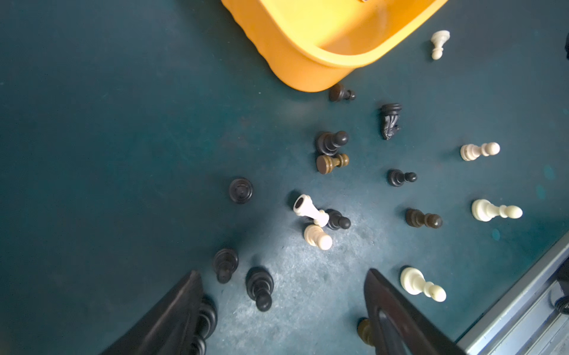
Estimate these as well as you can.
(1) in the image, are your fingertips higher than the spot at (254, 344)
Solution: yes
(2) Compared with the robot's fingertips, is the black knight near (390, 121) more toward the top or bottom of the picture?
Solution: top
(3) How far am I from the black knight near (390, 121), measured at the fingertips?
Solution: 0.166 m
